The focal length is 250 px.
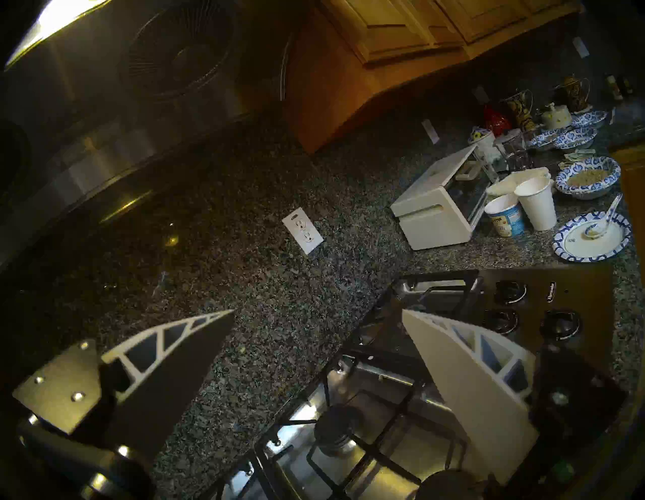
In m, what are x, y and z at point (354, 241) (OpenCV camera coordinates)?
(0.107, -0.019, 0.731)

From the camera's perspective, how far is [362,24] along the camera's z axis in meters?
0.444

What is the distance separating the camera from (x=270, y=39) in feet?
1.417

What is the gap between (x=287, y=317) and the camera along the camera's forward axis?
23.54 inches

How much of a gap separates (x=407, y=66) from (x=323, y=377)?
0.749 meters

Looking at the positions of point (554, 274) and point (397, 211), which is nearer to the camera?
point (554, 274)

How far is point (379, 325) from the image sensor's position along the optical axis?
0.589m

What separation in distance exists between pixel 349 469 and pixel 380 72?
2.345 feet

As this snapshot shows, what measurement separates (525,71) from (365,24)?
1270 mm

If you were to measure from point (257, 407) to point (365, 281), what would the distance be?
437mm

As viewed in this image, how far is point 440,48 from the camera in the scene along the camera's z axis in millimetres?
630

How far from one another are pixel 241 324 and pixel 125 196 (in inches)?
14.27

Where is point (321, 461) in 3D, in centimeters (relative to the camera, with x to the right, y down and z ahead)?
(0.5, 35.2, 35.7)

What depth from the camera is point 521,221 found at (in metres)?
0.547

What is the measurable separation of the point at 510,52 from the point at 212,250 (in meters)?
1.756

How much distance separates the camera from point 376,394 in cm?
42.5

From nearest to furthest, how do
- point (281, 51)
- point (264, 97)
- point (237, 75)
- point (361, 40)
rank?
point (361, 40) < point (237, 75) < point (281, 51) < point (264, 97)

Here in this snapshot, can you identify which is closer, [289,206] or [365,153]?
[289,206]

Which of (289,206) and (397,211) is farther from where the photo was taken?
(397,211)

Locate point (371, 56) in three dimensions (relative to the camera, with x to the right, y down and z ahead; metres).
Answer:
(0.105, -0.380, 0.442)

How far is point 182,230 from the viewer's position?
0.506 meters

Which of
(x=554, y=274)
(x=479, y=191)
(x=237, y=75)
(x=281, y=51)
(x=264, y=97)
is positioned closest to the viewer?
(x=554, y=274)

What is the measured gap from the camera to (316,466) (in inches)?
13.93
